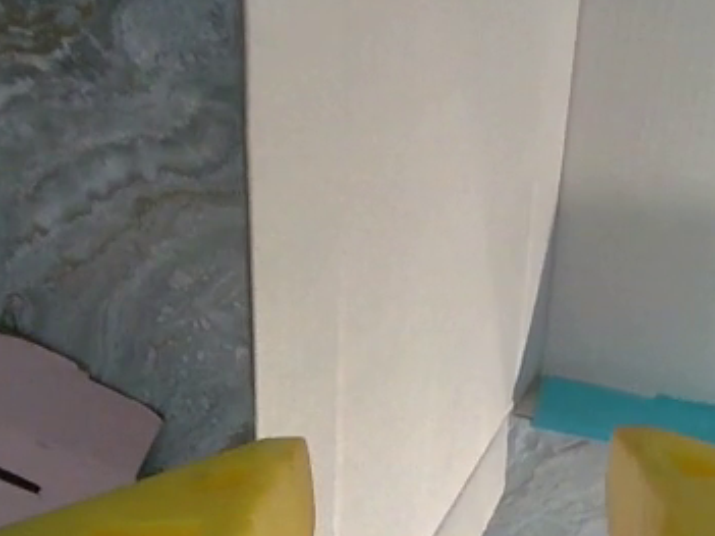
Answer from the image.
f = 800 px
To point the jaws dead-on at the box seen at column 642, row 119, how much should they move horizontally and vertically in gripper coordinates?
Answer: right 6.5 centimeters, down 2.8 centimeters
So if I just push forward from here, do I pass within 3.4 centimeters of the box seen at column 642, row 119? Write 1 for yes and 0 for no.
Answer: 0
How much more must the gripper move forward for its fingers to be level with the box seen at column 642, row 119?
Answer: around 18.6 centimeters
